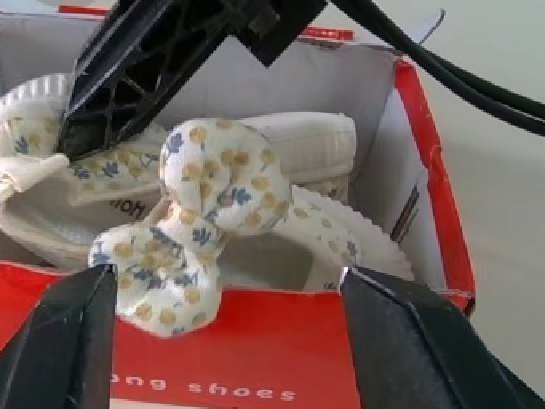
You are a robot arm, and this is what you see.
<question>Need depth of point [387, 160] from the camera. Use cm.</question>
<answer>About 27.5 centimetres</answer>
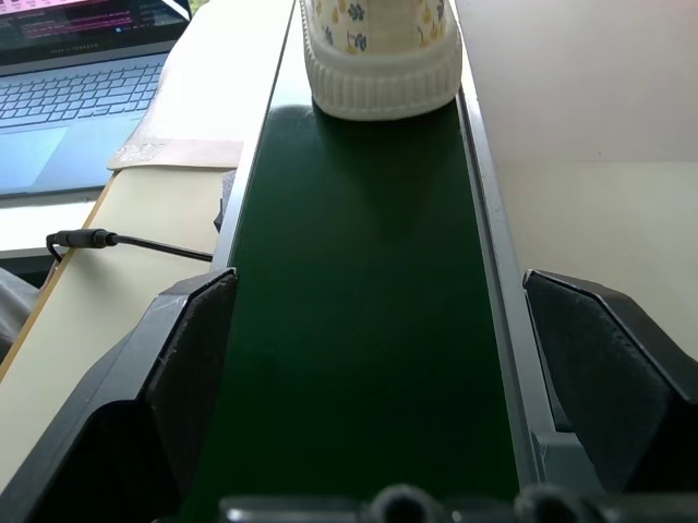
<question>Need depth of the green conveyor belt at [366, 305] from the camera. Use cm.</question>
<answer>About 12.1 centimetres</answer>
